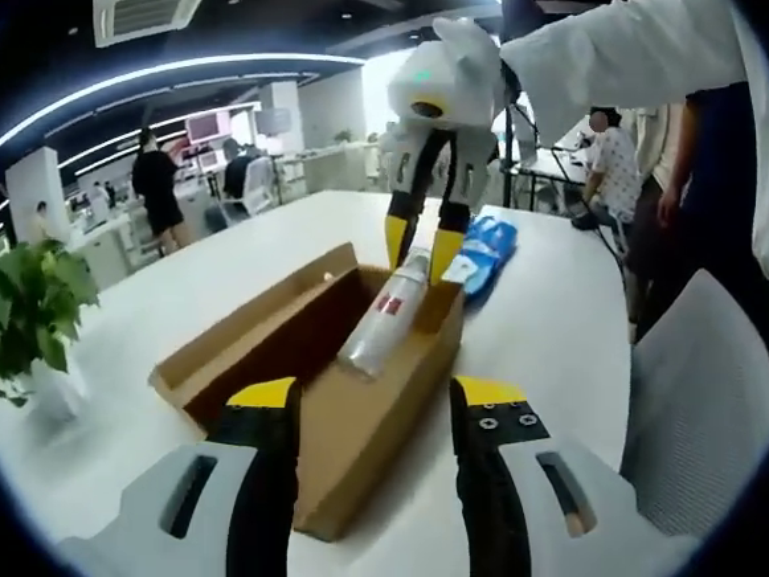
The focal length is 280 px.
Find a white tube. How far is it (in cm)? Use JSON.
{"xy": [388, 326], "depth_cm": 18.4}
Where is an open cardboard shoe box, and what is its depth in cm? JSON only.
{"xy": [328, 380], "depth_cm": 31.1}
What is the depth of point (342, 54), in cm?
432.9
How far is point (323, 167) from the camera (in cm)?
421.5
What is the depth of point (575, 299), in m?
0.378
